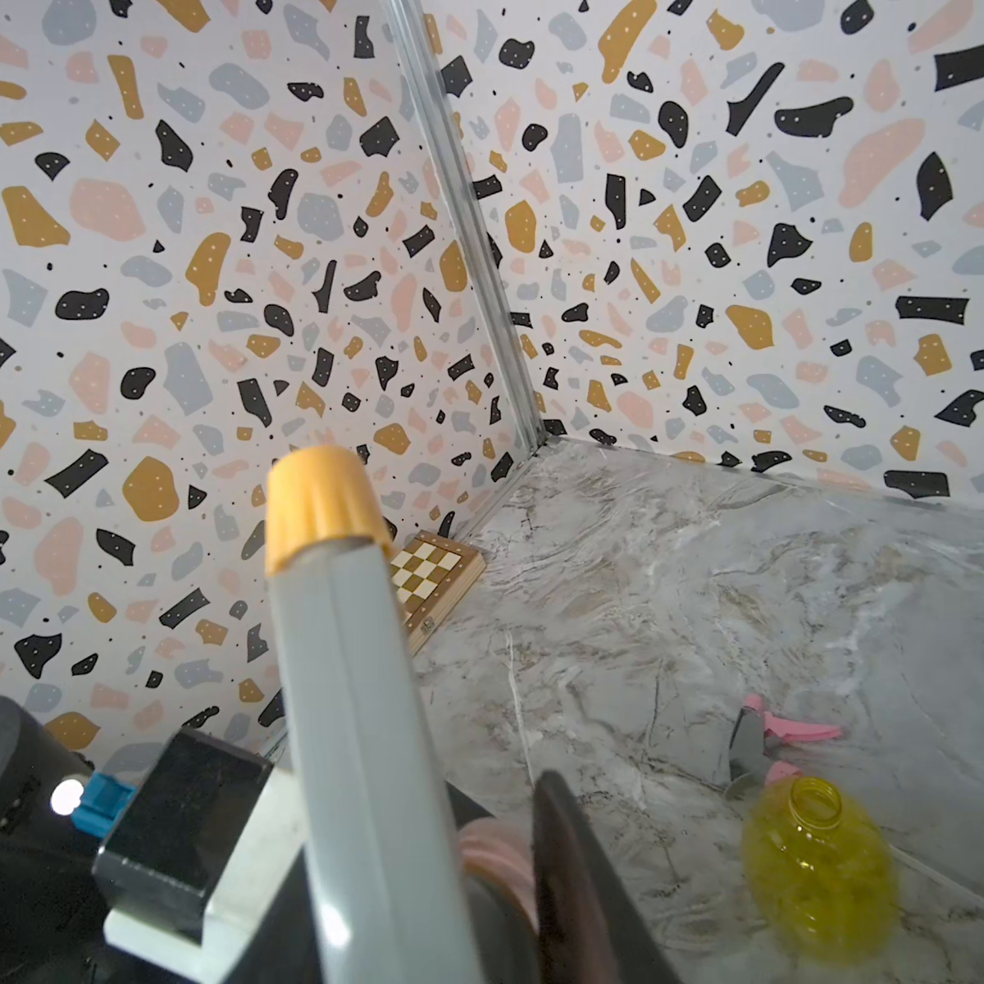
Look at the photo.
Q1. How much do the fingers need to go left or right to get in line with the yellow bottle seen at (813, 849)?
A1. For the yellow bottle seen at (813, 849): 212 mm right.

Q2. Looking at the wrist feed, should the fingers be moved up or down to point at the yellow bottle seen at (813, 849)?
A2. Camera frame says down.

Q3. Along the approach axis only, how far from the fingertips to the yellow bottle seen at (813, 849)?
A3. I'd say 141 mm.

